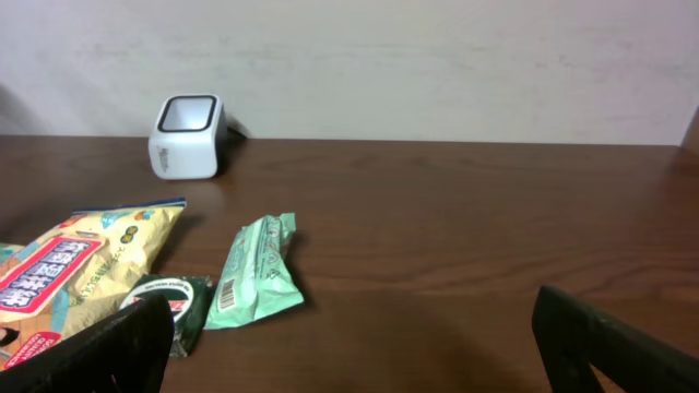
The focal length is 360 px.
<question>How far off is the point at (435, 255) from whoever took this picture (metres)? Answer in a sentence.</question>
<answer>It's roughly 0.363 meters from the lens.</answer>
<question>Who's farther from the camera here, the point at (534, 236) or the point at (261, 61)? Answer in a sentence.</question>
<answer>That's the point at (261, 61).</answer>
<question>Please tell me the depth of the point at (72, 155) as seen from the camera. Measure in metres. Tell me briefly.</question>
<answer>Roughly 0.567 meters.</answer>
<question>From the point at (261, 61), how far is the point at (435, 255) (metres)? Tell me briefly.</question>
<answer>About 0.403 meters, straight-line.</answer>
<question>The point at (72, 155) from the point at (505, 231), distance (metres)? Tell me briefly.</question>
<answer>0.652 meters</answer>
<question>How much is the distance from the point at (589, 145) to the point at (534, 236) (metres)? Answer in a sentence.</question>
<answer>They're about 0.324 meters apart.</answer>
